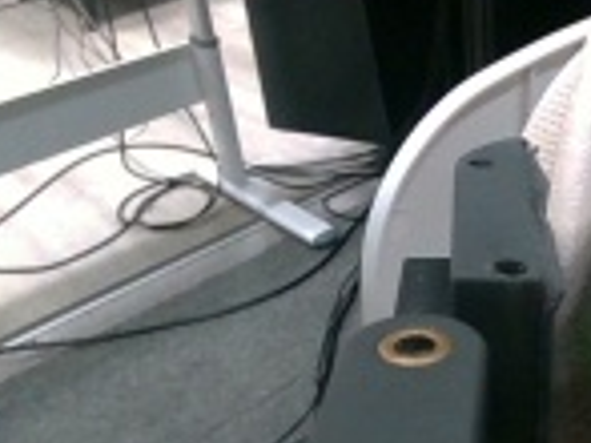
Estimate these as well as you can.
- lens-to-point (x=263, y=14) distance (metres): 2.09
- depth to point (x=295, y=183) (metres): 2.25
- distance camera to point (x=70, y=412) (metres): 1.67
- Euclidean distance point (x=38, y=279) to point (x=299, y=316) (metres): 0.61
